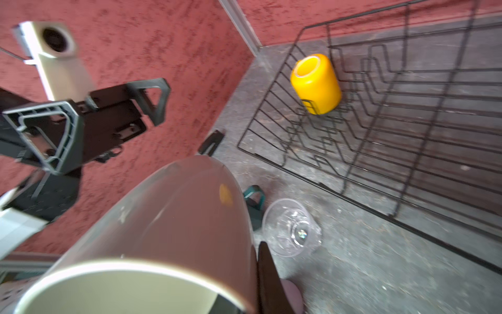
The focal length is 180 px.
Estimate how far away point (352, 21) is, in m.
0.483
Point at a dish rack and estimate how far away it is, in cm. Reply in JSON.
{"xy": [403, 152], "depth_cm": 30.7}
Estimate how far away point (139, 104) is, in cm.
25.8
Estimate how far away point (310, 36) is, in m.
0.595
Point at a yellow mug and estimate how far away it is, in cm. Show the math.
Location: (314, 82)
Edge pixels: (303, 58), (330, 110)
Size in the image = sqrt((330 - 303)^2 + (110 - 58)^2) = 59 px
Physical size ≈ 11.8 cm
Distance = focal length * physical size / size in the image = 180 * 11.8 / 59 = 36.0 cm
